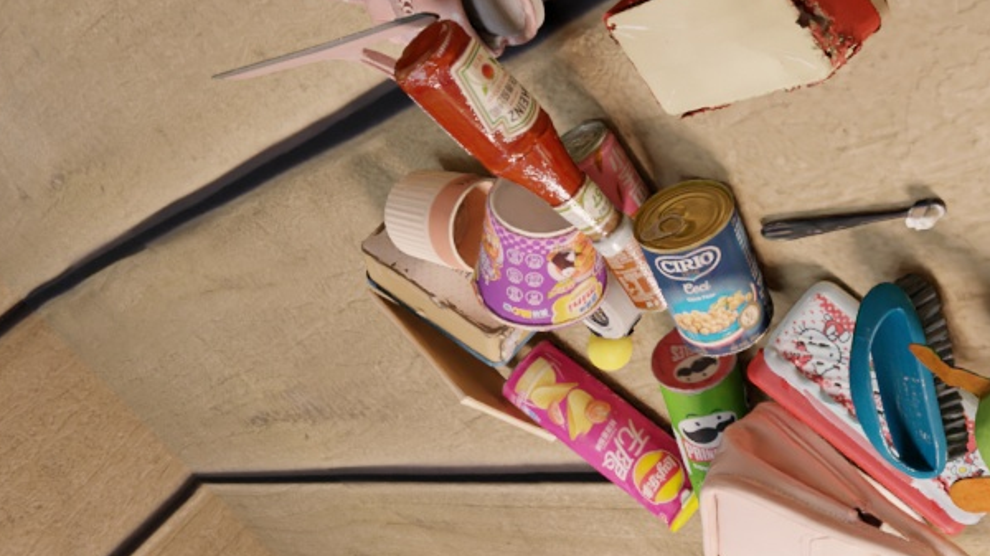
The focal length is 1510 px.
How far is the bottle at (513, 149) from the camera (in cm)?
104.4
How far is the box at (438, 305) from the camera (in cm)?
137.5
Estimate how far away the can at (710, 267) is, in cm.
109.7
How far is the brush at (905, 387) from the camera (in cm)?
101.3
